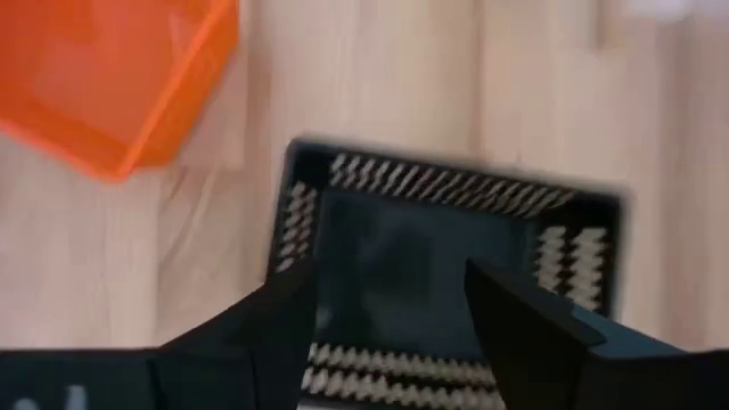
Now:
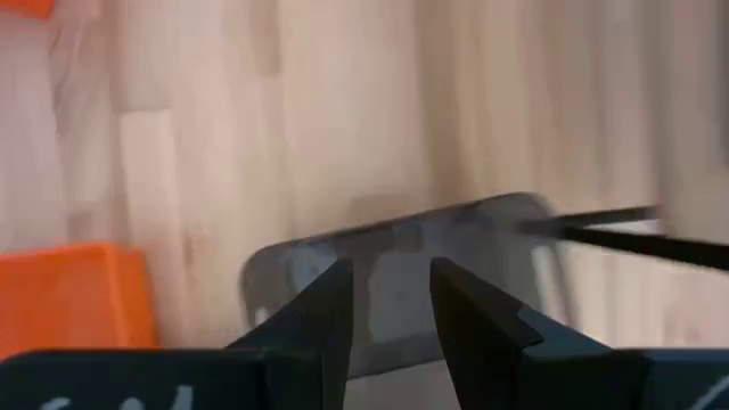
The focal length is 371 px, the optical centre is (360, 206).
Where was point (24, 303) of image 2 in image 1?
out of view
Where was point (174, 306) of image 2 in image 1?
out of view
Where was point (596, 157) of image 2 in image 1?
out of view
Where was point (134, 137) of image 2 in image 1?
hidden
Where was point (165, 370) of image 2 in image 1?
on the gripper
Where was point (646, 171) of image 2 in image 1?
out of view
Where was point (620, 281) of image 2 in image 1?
out of view
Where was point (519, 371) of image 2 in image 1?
on the gripper
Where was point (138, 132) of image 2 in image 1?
hidden
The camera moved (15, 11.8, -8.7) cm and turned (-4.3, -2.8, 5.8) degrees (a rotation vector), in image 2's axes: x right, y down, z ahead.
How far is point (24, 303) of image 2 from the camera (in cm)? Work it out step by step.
Match in image 1: out of view, so can't triangulate
Depth ≈ 29.4 cm
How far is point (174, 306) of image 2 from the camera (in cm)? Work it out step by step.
Match in image 1: out of view, so can't triangulate
Depth ≈ 29.9 cm
